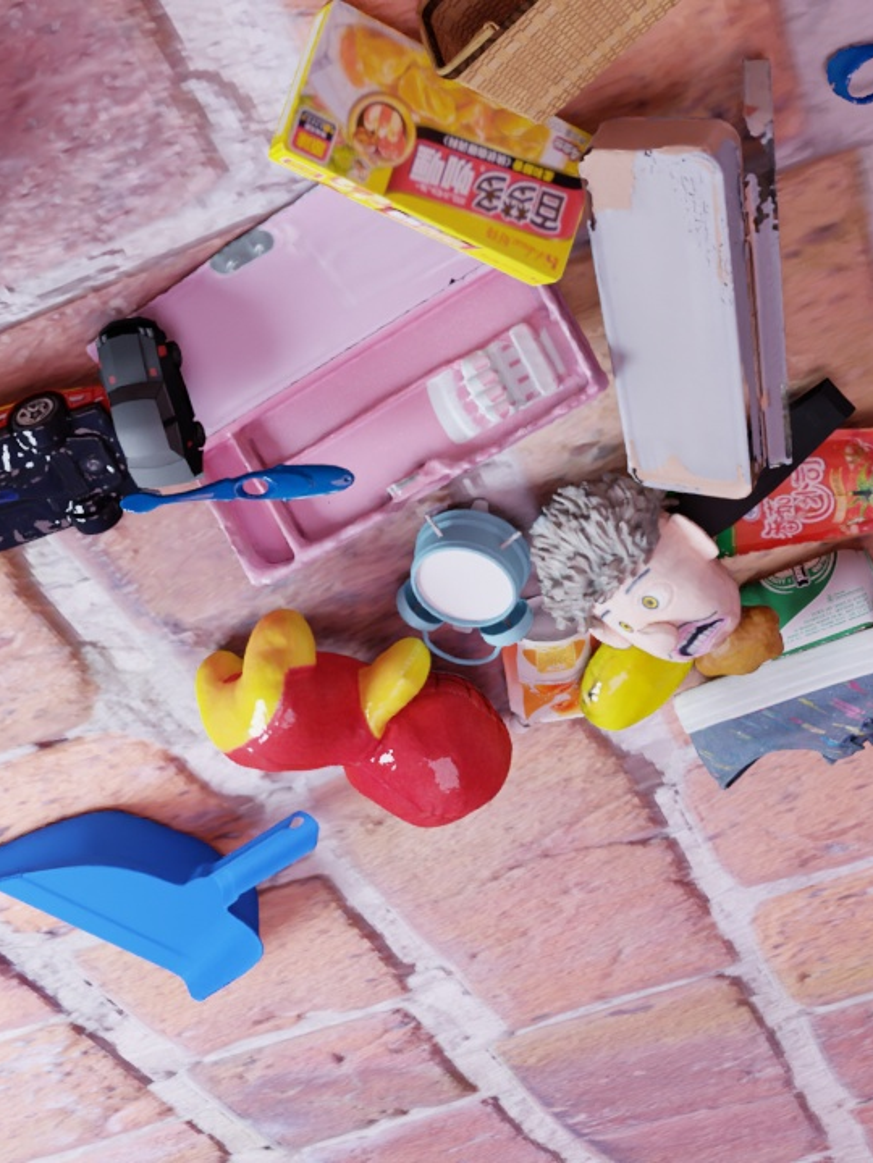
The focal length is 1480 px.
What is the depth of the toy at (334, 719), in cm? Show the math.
Edge pixels: (201, 663), (510, 769)
Actual size ≈ 21.3 cm
Apparent size = √((510 − 201)² + (769 − 663)²) = 327 px
Distance = focal length × actual size ÷ apparent size = 1480 × 21.3 ÷ 327 = 96.4 cm
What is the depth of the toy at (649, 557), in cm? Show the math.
Edge pixels: (539, 584), (738, 584)
Actual size ≈ 12.0 cm
Apparent size = 738 − 539 = 199 px
Distance = focal length × actual size ÷ apparent size = 1480 × 12.0 ÷ 199 = 89.2 cm
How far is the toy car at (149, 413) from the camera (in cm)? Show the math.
Edge pixels: (124, 319), (175, 486)
Actual size ≈ 9.2 cm
Apparent size = √((175 − 124)² + (486 − 319)²) = 175 px
Distance = focal length × actual size ÷ apparent size = 1480 × 9.2 ÷ 175 = 77.8 cm
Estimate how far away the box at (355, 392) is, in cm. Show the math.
Edge pixels: (216, 518), (569, 310)
Actual size ≈ 22.1 cm
Apparent size = √((569 − 216)² + (518 − 310)²) = 410 px
Distance = focal length × actual size ÷ apparent size = 1480 × 22.1 ÷ 410 = 79.8 cm
